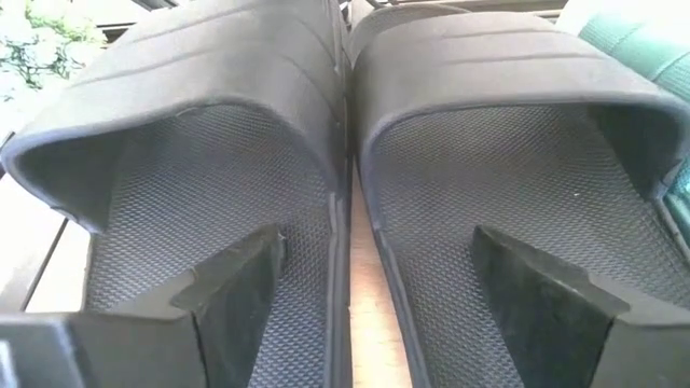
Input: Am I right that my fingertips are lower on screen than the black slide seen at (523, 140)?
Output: yes
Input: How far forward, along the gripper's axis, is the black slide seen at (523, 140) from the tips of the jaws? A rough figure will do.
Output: 3 cm
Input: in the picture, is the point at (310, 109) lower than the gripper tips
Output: no
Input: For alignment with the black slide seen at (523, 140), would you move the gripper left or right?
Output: right
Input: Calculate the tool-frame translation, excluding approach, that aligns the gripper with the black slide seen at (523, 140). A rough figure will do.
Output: 6 cm right / 3 cm up
